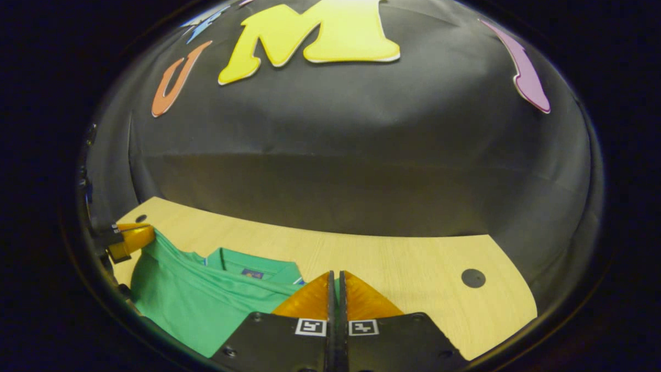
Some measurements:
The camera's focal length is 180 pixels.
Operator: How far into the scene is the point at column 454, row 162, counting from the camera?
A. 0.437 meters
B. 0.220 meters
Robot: B.
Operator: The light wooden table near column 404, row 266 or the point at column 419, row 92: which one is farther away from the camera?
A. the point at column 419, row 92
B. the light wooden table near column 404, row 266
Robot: B.
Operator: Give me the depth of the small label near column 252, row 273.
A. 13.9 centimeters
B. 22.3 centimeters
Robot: B.
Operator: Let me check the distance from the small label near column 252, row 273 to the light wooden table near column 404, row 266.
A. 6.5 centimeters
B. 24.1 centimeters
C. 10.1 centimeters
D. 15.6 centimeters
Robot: B.
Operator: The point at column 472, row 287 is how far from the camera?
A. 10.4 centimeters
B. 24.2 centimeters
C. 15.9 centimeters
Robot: C.
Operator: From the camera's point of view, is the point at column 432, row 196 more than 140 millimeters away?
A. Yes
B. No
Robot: A.
